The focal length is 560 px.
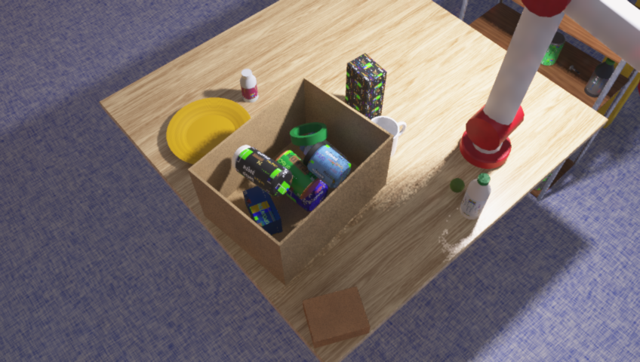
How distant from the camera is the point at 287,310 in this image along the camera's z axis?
136.3 centimetres

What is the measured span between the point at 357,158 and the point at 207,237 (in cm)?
103.0

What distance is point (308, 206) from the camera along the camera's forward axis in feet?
4.78

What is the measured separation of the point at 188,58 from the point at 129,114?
276mm

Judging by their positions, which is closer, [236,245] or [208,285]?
[236,245]

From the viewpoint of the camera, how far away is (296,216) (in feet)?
4.93

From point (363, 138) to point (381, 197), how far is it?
17.9 centimetres

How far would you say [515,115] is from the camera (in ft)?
4.86

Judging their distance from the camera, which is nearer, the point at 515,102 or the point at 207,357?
the point at 515,102

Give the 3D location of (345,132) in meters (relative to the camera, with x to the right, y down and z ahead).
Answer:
(0.068, -0.131, 1.514)

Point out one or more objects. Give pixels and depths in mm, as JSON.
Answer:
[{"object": "jar", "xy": [262, 170], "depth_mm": 1327}, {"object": "bottle", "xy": [248, 86], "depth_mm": 1662}, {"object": "plate", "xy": [204, 127], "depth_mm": 1667}, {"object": "box", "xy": [336, 317], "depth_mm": 1305}]

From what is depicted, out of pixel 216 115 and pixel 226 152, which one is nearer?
pixel 226 152

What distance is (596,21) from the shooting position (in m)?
1.07

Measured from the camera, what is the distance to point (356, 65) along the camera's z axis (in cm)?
154.8

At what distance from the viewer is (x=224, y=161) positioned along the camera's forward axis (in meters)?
1.42

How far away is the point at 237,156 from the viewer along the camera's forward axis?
137.7cm

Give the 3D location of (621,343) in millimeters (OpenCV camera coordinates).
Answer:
(1128, 608, 2110)

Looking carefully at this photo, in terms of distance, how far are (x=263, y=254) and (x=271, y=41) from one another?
82.6 cm
